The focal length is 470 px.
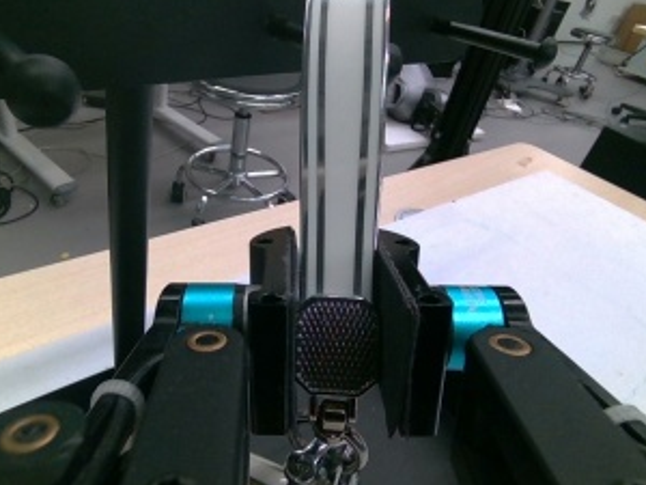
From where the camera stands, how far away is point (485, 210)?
0.469 metres

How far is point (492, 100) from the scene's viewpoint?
3.119 m

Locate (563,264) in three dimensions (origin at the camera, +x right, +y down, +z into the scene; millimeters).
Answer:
(206, 19, 420)

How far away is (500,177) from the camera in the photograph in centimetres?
58.7

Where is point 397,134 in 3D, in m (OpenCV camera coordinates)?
(0.342, -0.504, 2.230)

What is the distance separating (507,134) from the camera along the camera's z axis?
2660 millimetres

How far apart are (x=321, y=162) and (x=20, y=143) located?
5.760 feet

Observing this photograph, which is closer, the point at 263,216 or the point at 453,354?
the point at 453,354

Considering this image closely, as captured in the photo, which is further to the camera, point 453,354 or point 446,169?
point 446,169

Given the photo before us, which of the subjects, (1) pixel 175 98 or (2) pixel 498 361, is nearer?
(2) pixel 498 361

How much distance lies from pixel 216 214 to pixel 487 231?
1.109m

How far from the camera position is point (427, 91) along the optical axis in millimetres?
2310

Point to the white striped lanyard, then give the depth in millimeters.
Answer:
(345,130), 88 millimeters

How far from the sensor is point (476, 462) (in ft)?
0.224

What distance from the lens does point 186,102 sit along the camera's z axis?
2114 mm

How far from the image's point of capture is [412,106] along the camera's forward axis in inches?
90.66

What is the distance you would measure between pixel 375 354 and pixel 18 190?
1600 millimetres

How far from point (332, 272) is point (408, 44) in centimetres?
9.9
